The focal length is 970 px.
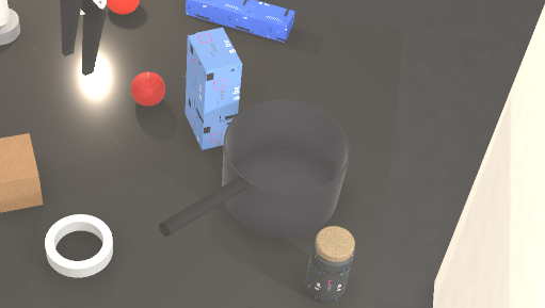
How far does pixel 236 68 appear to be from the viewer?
155.1cm

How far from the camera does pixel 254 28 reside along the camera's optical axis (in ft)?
6.117

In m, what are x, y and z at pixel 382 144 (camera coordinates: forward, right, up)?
(1.716, 0.192, 0.017)

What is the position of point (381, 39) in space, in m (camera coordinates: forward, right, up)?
(1.896, 0.209, 0.219)

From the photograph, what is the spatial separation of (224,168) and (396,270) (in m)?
1.105

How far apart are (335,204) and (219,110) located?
9.67 inches

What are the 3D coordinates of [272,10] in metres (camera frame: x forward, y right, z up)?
(1.864, 0.000, 0.274)

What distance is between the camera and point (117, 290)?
4.816 feet

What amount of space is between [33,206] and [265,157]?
1.307ft

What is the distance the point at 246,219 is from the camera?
155.3cm

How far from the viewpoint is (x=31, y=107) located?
1700 millimetres

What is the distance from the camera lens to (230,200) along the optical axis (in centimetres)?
156.3

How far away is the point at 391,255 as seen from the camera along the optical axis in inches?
101.18

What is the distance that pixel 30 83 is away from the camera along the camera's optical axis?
5.701 feet

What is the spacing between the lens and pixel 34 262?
58.52 inches
